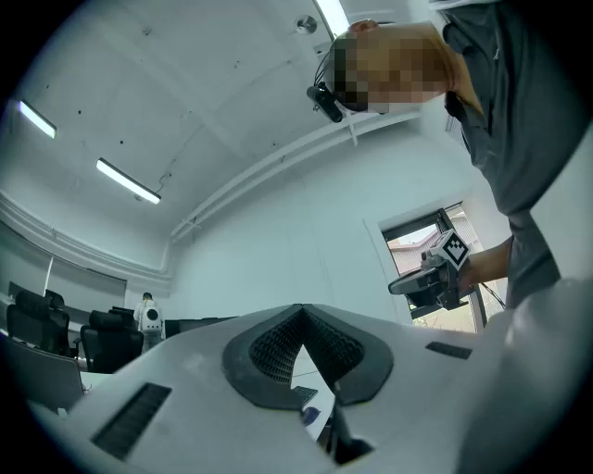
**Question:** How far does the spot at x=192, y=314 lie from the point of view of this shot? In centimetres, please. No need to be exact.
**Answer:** I'd say 190 cm.

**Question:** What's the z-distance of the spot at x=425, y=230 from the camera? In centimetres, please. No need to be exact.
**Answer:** It's about 121 cm away.

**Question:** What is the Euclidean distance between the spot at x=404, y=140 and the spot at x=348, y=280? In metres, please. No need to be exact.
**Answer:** Close to 2.03 m.

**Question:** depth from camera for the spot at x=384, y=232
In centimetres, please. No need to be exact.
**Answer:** That's 141 cm.

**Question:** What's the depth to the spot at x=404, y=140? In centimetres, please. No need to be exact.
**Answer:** Roughly 143 cm from the viewpoint.

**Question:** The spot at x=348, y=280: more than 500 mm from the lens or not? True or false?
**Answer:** true

